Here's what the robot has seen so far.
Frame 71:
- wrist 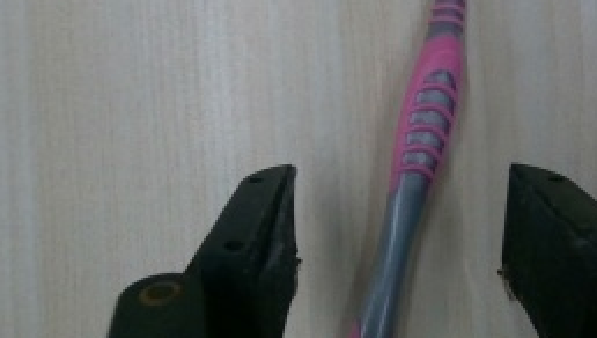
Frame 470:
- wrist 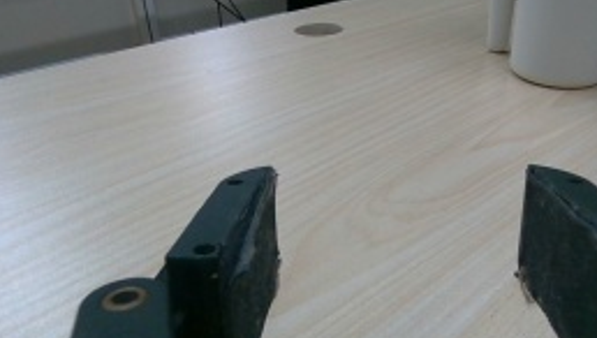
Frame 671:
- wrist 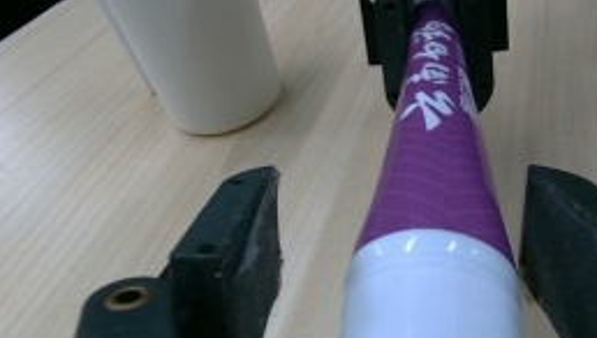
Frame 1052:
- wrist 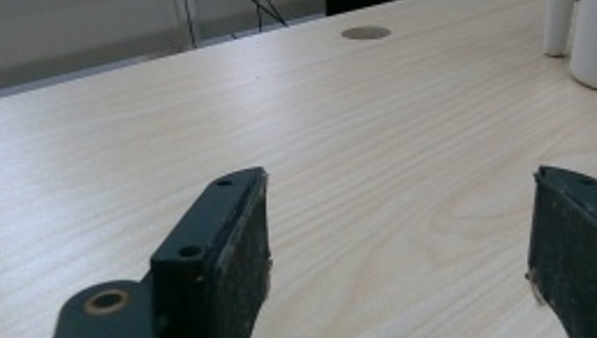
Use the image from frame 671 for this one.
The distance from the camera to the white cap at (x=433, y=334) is 6.4 centimetres.
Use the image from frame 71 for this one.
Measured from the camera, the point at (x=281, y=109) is 13.0 centimetres away.
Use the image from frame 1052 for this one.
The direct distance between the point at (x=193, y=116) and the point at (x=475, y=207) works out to 19.5 centimetres.
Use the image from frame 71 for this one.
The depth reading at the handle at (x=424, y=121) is 11.8 centimetres.
